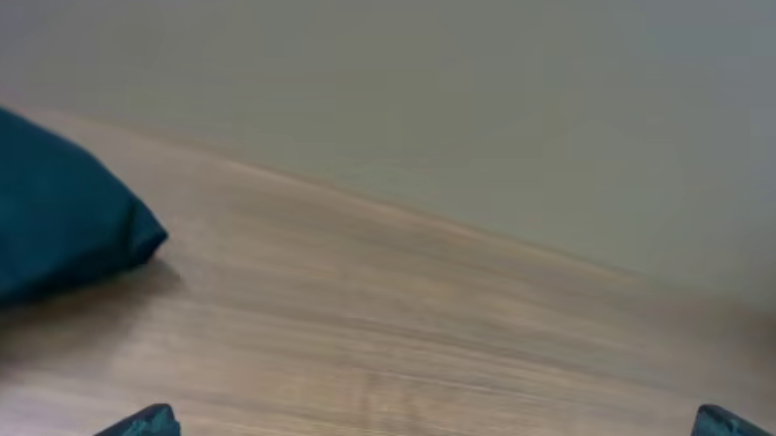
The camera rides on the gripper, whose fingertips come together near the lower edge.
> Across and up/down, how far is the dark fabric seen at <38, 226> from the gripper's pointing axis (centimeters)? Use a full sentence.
To line the gripper up with the dark fabric seen at <38, 226> in its own frame, it should move 23.6 centimeters left and 5.2 centimeters down.
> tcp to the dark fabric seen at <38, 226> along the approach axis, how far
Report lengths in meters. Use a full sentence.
The forward distance from the fingertips along the approach axis to the dark fabric seen at <38, 226> is 0.209 meters.
